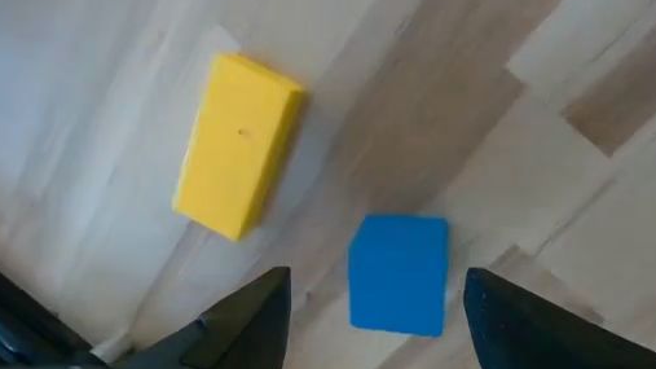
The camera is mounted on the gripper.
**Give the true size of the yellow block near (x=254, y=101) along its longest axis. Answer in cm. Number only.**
6.2

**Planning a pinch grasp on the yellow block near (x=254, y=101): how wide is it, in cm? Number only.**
3.2

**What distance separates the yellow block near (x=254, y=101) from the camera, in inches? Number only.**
5.4

